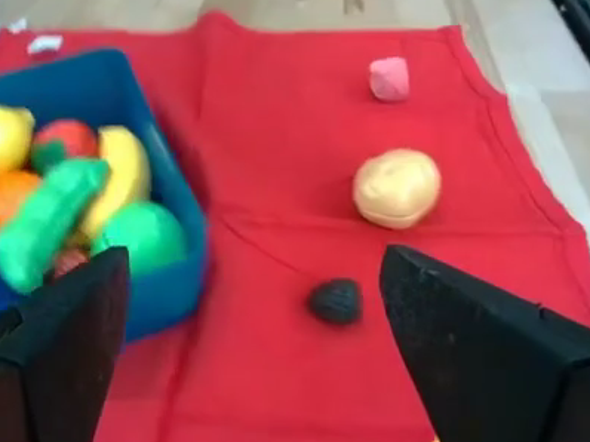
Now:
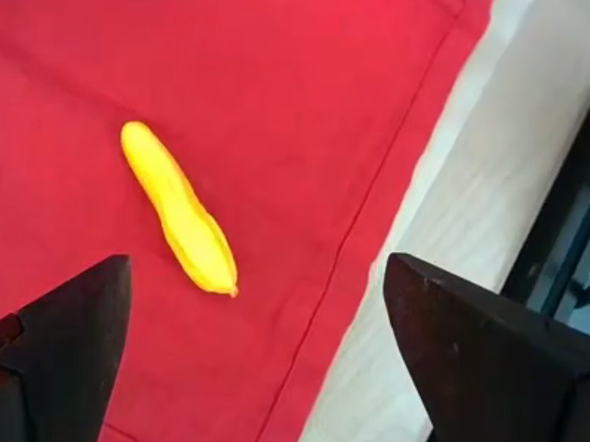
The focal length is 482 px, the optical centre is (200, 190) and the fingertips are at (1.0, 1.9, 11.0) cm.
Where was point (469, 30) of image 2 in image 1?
[576, 238]
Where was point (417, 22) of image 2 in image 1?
[542, 254]
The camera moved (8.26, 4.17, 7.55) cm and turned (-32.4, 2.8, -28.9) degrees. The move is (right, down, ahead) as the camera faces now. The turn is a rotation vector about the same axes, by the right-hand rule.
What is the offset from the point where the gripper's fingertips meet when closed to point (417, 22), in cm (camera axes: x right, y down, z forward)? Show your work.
Same point in image 1: (542, 254)
Lens distortion: small
Corrected for the turn = (542, 254) rotated by (32.4, -2.8, 28.9) degrees = (502, 138)
Parallax in y = 138 − 22 = 116 px
Pixels from centre = 138 − 190 = -52 px
Depth = (focal length × move down − pixels from centre × move ahead) ÷ parallax = (482 × 4.17 − (-52) × 7.55) ÷ 116 = (2009.94 − (-392.6)) ÷ 116 = 2402.54 ÷ 116 = 20.7 cm
Right of the camera = (x − centre x) × depth ÷ focal length = (417 − 200) × 20.7 ÷ 482 = 9.3 cm
Down from the camera = (y − centre y) × depth ÷ focal length = (22 − 190) × 20.7 ÷ 482 = -7.2 cm
From the fingertips = (right, down, depth) − fingertips = (9.3, -7.2, 20.7) − (1.0, 1.9, 11.0) = (8.3, -9.1, 9.7) cm
Between the fingers? no
